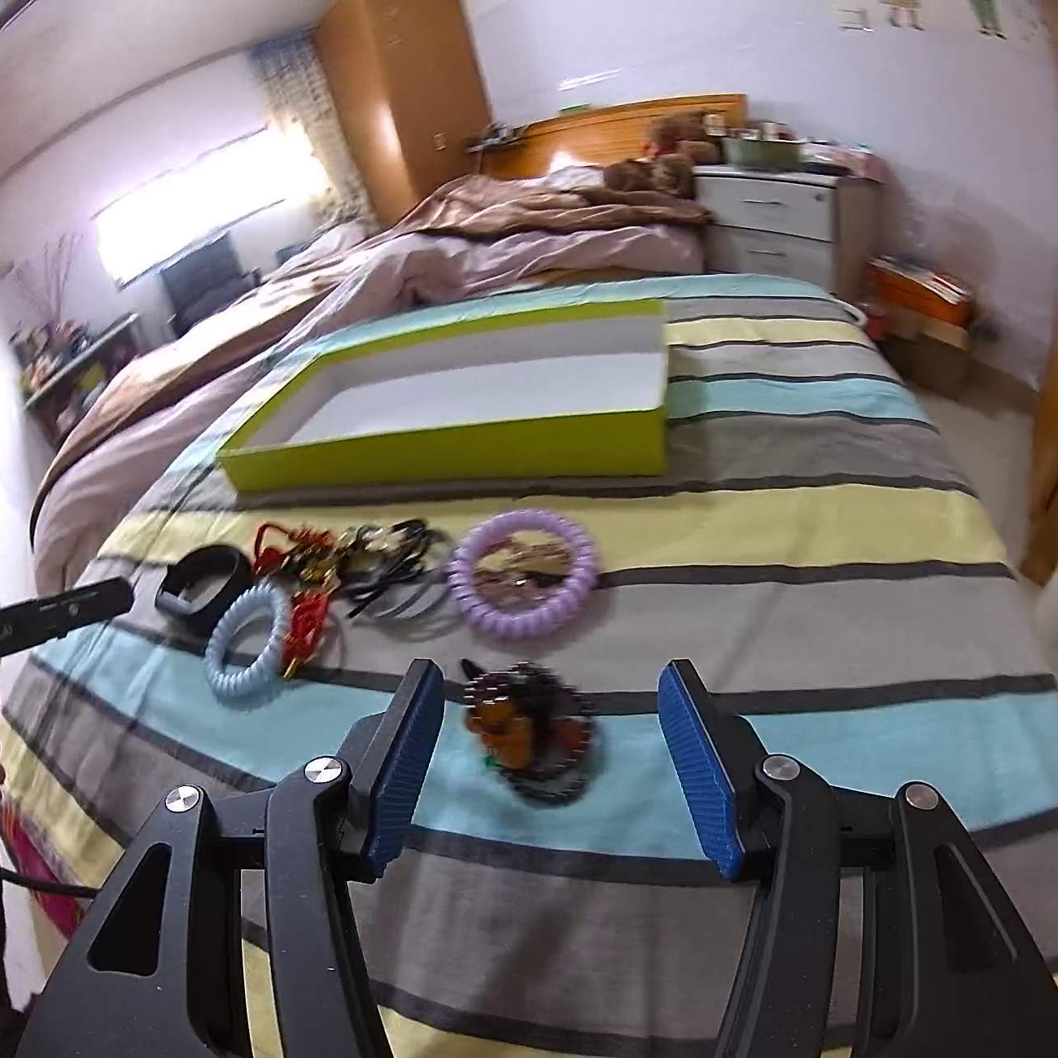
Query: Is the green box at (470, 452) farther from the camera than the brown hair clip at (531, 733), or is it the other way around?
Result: the green box
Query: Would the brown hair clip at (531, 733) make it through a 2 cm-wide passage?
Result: no
